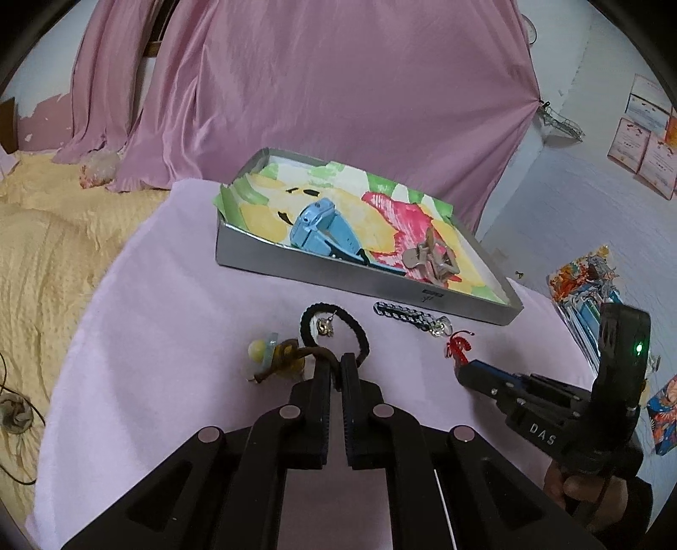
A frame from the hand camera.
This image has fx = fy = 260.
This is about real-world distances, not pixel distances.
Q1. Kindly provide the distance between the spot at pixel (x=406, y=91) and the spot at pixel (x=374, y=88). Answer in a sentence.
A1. The vector from the spot at pixel (x=406, y=91) to the spot at pixel (x=374, y=88) has a length of 0.129 metres.

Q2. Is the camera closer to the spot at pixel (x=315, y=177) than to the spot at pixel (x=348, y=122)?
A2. Yes

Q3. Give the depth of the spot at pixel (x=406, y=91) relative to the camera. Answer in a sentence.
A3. Judging by eye, the spot at pixel (x=406, y=91) is 0.737 metres from the camera.

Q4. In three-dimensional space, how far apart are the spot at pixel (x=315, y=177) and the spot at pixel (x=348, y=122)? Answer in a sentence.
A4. The estimated distance from the spot at pixel (x=348, y=122) to the spot at pixel (x=315, y=177) is 0.648 metres.

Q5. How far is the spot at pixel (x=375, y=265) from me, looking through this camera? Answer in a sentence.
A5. The spot at pixel (x=375, y=265) is at a depth of 0.216 metres.

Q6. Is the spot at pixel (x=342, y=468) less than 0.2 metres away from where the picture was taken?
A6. Yes

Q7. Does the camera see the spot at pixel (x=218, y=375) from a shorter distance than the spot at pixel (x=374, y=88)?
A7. Yes

